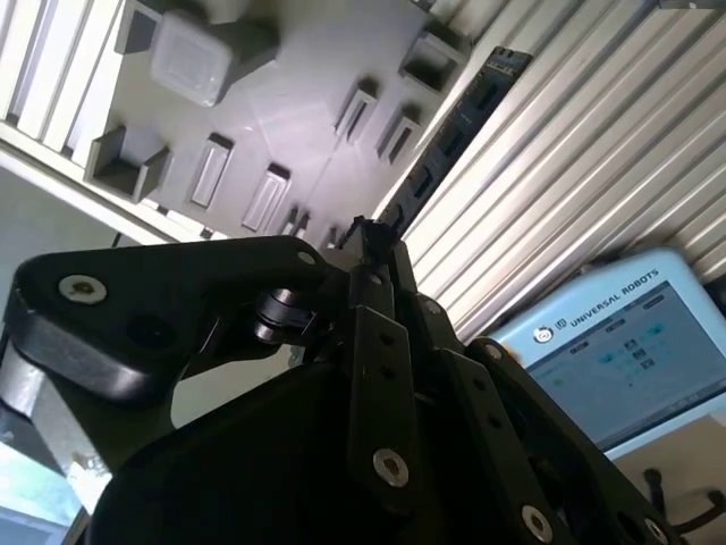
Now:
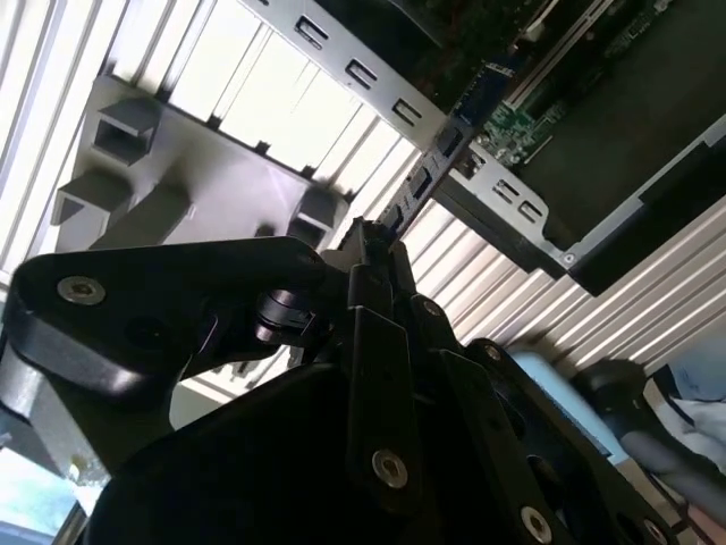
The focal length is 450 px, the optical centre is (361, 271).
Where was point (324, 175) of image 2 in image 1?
[447, 3]
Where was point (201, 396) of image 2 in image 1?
hidden
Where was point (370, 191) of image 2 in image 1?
[497, 31]
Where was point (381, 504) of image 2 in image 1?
on the gripper
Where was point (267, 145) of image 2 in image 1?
out of view
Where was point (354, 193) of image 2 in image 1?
[475, 38]
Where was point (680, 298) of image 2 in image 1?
out of view
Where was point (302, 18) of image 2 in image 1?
out of view
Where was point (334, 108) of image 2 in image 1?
out of view
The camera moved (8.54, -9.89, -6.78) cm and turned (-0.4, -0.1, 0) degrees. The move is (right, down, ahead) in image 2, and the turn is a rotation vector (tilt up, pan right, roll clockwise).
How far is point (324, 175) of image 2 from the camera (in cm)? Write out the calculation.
Same point in image 1: (447, 3)
Lens distortion: small
With the camera's turn undone = (447, 3) rotated by (0.4, 0.1, 0) degrees = (448, -1)
Disparity in y = -1 - 175 = -176 px
Pixels from centre = -1 - 271 = -272 px
Depth = (focal length * move down - pixels from centre * move ahead) / disparity = (450 * (-9.89) - (-272) * (-6.78)) / (-176) = (-4450.5 - 1844.16) / (-176) = -6294.66 / (-176) = 35.8 cm
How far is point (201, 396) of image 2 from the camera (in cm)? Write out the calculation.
Same point in image 1: hidden, so can't triangulate
Estimated depth: about 49.4 cm
